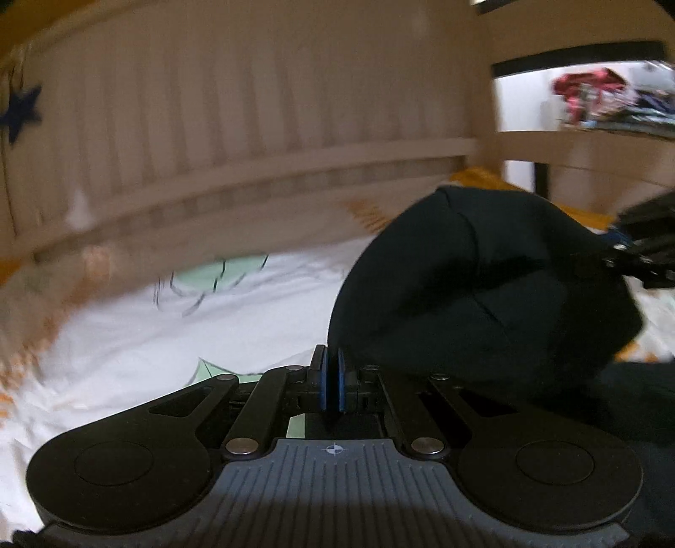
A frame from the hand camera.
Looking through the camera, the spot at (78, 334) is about 447 millimeters away.
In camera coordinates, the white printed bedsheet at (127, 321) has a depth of 486 millimeters.
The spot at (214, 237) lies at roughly 809 millimeters from the camera.
